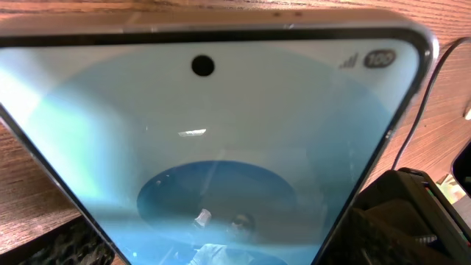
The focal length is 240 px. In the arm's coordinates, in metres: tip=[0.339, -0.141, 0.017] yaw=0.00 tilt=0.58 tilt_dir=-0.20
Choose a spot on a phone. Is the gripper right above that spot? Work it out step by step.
Phone: pixel (203, 121)
Where the gripper would land: (233, 218)
Offset right in the image ≈ -0.016 m
Offset up in the image ≈ 0.056 m
Image right, in the arm's axes = (cos(yaw), sin(yaw)) = (cos(0.00), sin(0.00)) = (1.000, 0.000)
Image up, in the arm's axes = (-sin(yaw), cos(yaw)) = (0.000, 1.000)
Move = offset right × image right + offset up × image up = -0.016 × (1.000, 0.000) + 0.056 × (0.000, 1.000) = (-0.016, 0.056) m
Target = tip + move = (0.339, -0.141) + (-0.016, 0.056) = (0.323, -0.085) m
Length of the move = √((-0.016)² + 0.056²) = 0.058 m
Lined up (within 0.02 m)? 0.058 ≥ 0.02, so no
